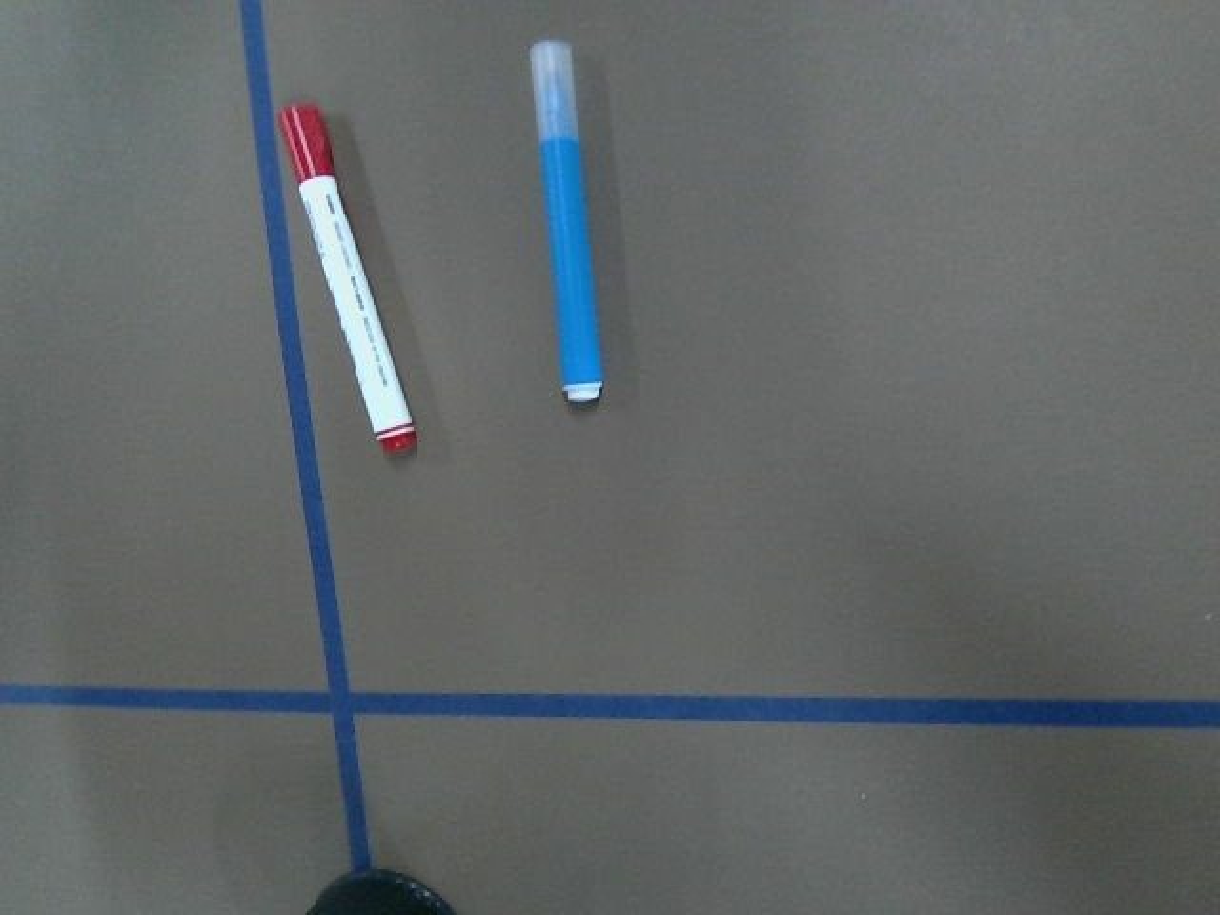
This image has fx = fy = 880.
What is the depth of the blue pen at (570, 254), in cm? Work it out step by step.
Physical span ≈ 13.3 cm
Opposite edges: (550, 40), (584, 401)
Apparent span = √((584 − 550)² + (401 − 40)²) = 363 px
Depth = focal length × physical span ÷ apparent span = 880 × 13.3 ÷ 363 = 32.2 cm
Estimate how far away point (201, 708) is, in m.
0.40
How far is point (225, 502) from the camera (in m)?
0.39
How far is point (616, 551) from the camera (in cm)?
34.6
